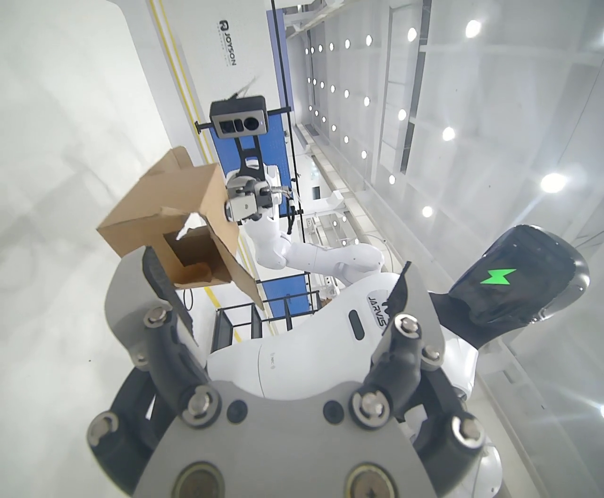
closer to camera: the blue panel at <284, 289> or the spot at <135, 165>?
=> spot at <135, 165>
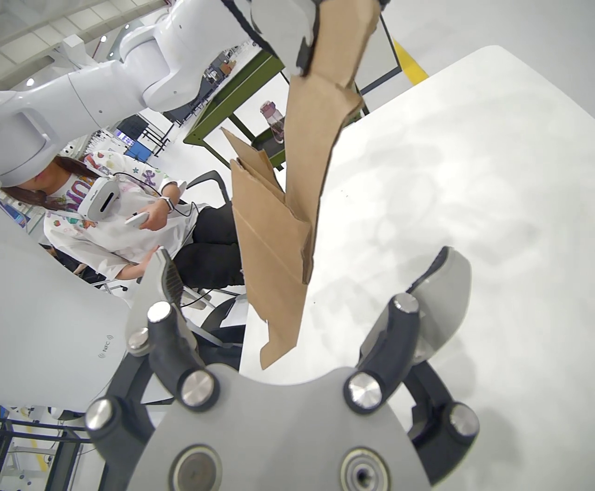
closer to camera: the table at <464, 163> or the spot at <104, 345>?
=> table at <464, 163>
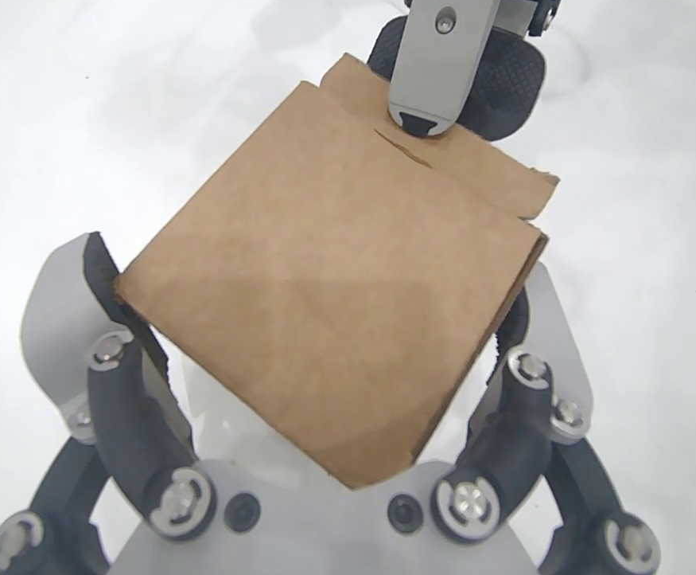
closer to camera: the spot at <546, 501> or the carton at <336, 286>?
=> carton at <336, 286>
